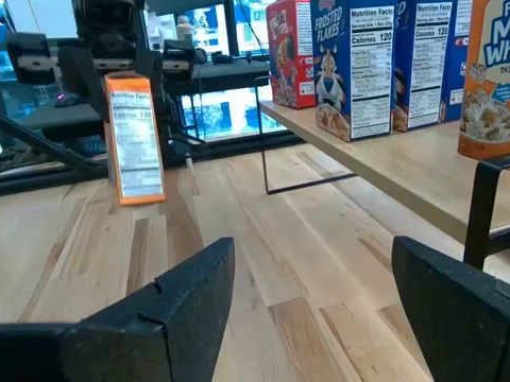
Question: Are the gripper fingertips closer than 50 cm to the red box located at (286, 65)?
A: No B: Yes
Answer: B

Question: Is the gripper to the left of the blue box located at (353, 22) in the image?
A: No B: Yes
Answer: B

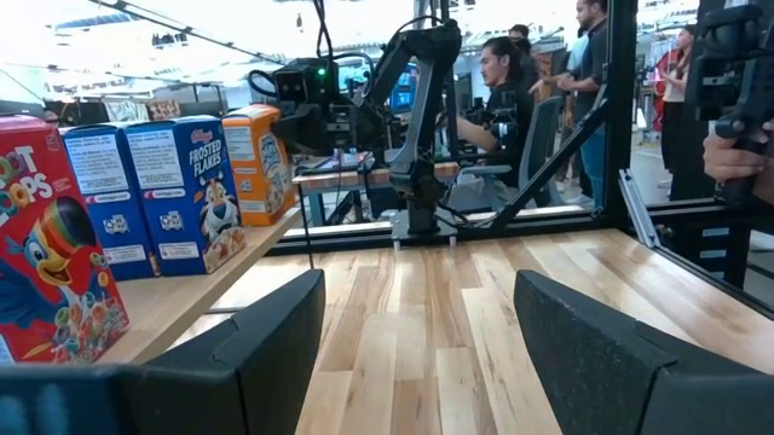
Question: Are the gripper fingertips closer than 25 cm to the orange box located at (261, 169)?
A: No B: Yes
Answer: A

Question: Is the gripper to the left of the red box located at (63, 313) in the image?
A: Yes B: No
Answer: B

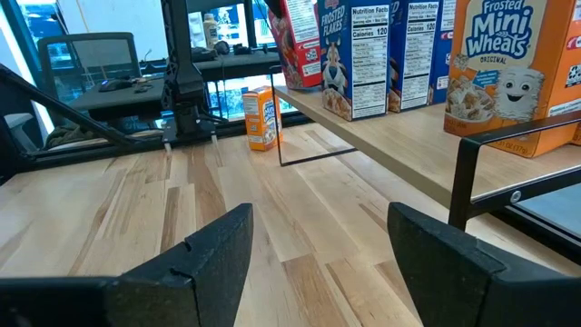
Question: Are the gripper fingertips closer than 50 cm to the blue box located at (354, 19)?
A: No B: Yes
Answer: B

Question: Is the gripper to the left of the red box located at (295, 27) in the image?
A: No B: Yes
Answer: A

